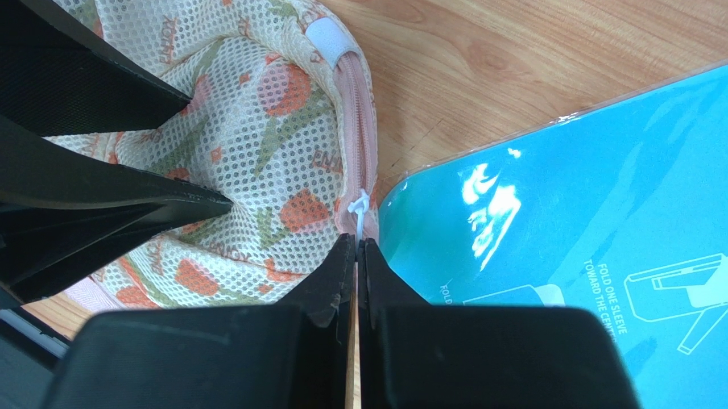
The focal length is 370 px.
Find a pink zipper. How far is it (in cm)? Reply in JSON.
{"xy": [355, 110], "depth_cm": 14.8}
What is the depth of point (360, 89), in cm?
15.1
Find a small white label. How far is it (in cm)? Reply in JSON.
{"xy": [327, 36], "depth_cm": 15.1}
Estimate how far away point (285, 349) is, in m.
0.033
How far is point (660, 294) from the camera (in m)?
0.158
